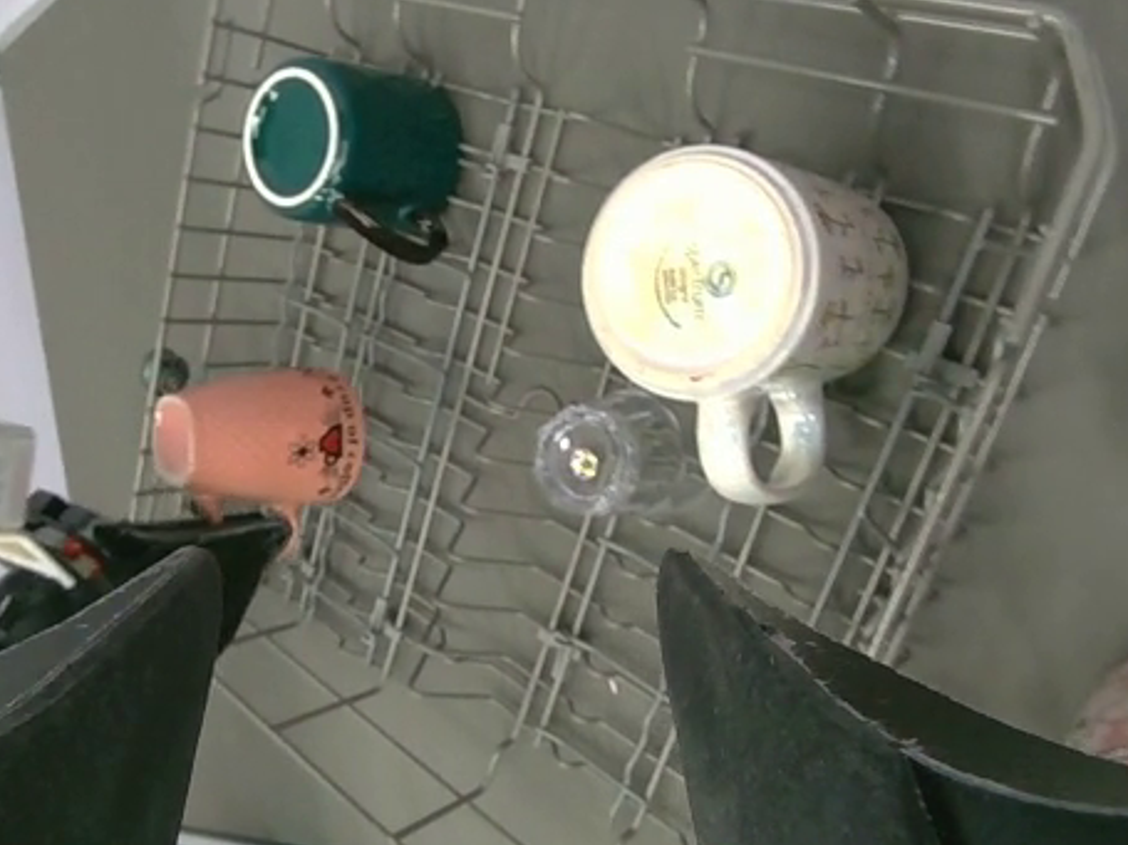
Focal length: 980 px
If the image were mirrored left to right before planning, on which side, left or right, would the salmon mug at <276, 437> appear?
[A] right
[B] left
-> A
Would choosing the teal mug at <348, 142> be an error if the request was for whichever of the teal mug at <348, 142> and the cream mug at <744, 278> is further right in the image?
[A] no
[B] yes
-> B
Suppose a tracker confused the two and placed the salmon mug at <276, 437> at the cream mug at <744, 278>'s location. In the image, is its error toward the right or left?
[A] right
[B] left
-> A
